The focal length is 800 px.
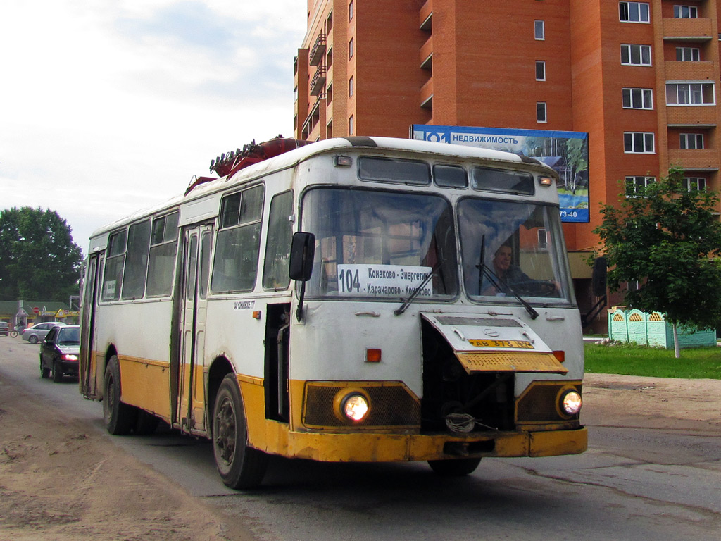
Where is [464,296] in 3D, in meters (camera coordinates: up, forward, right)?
(-0.21, 6.58, 0.85)

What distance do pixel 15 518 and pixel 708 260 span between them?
21682 millimetres

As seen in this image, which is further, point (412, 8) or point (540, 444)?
point (412, 8)

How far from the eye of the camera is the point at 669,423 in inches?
515

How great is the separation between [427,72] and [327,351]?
49.8 metres

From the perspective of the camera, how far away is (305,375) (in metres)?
6.10

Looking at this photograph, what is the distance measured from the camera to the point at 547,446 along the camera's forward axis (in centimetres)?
647

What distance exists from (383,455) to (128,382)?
19.3 feet

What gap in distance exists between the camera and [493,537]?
224 inches

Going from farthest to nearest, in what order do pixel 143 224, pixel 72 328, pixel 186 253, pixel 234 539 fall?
1. pixel 72 328
2. pixel 143 224
3. pixel 186 253
4. pixel 234 539

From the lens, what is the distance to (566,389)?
6738 mm

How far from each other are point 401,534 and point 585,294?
1852 inches

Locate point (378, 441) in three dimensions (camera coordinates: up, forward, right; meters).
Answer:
(-1.27, 5.95, 0.13)

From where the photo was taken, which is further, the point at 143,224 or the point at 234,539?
the point at 143,224

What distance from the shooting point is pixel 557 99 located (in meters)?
50.6

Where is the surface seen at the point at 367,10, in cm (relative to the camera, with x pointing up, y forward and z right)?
(1741, 5356, 49)

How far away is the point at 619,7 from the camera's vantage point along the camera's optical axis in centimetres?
4884

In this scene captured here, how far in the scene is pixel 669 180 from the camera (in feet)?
80.7

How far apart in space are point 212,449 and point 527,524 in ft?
16.1

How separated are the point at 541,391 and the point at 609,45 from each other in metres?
46.0

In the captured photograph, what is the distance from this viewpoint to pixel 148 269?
10.5m

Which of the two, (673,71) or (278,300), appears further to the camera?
(673,71)

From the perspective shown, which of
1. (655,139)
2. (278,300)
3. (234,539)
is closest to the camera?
(234,539)
